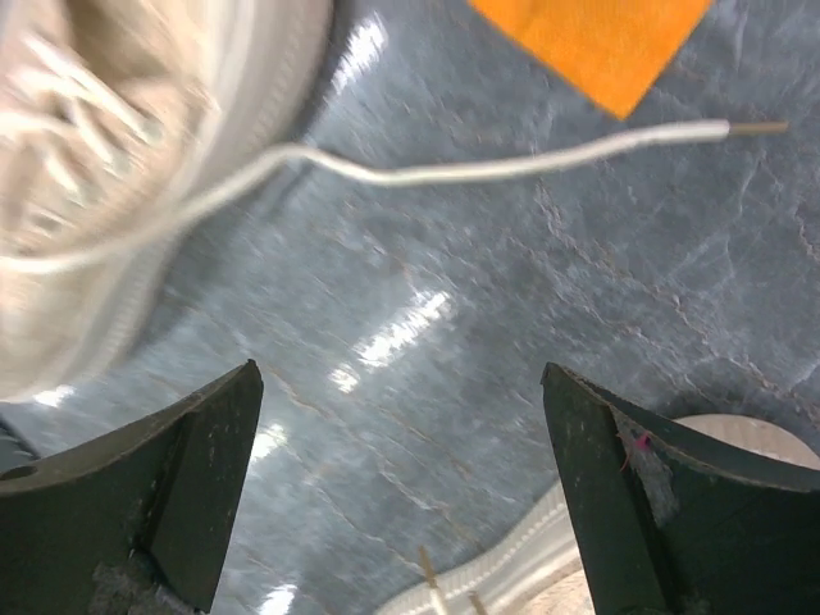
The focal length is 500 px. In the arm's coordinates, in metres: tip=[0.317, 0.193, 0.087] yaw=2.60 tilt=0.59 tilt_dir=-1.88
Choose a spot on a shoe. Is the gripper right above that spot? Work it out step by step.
Shoe: pixel (135, 101)
Going straight down, the gripper lands at: (429, 304)
Offset right in the image ≈ -0.093 m
Offset up in the image ≈ 0.082 m
Image right, in the arm's axes = (cos(yaw), sin(yaw)) = (cos(2.60), sin(2.60)) = (-0.857, 0.516)
Image up, in the arm's axes = (-sin(yaw), cos(yaw)) = (-0.516, -0.857)
Move = offset right * image right + offset up * image up = -0.093 * (-0.857, 0.516) + 0.082 * (-0.516, -0.857) = (0.037, -0.118) m
Goal = tip + move = (0.317, 0.193) + (0.037, -0.118) = (0.354, 0.075) m
Distance to move = sqrt(0.037^2 + (-0.118)^2) = 0.124 m
Lined up (within 0.02 m)? 0.124 >= 0.02, so no
